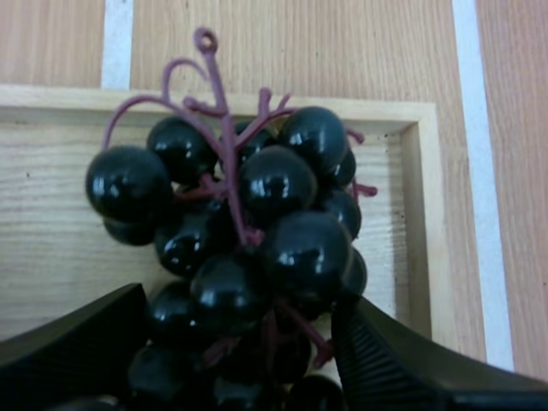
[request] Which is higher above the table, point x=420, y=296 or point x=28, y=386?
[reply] point x=28, y=386
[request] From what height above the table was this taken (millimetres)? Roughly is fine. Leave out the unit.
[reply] 139
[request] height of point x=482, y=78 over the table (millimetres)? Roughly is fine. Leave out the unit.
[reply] 0
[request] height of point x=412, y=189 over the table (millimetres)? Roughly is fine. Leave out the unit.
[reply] 16
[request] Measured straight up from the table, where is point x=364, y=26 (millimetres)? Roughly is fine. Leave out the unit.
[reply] 0
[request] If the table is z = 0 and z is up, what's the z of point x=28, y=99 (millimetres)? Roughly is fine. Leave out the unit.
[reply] 23
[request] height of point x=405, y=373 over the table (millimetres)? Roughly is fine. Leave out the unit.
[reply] 77
